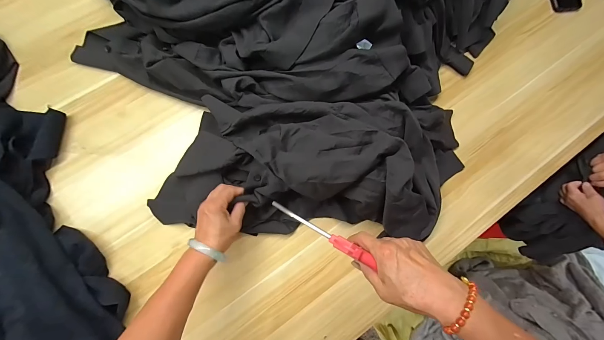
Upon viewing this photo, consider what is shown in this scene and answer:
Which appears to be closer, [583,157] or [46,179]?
[46,179]

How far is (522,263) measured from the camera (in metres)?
1.18

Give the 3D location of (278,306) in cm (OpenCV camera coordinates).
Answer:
(-4.5, 26.3, 49.5)

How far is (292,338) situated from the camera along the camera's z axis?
48.9cm

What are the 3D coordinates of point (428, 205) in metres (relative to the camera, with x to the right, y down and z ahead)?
(0.243, 0.068, 0.493)

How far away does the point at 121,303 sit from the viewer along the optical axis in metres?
0.44

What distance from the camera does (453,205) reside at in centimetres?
55.4

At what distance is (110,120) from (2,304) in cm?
33.0

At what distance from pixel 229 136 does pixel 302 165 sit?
0.15 meters

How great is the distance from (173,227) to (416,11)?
603 millimetres

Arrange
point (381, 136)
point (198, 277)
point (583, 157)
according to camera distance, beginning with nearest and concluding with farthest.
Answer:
point (198, 277) → point (381, 136) → point (583, 157)

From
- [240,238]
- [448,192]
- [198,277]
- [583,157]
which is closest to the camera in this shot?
[198,277]

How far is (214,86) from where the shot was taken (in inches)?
18.96

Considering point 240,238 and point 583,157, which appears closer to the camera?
point 240,238

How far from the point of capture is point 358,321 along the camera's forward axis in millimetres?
502

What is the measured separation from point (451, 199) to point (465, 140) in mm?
135

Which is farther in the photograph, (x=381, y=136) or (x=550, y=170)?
(x=550, y=170)

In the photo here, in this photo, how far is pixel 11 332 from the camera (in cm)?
38.9

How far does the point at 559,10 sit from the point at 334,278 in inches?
33.23

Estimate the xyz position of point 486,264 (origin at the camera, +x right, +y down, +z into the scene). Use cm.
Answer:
(87.4, 44.8, 121.5)

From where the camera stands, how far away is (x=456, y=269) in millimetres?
1220

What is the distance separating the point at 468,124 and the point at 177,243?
65.8 centimetres

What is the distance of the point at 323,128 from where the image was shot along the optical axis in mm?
444
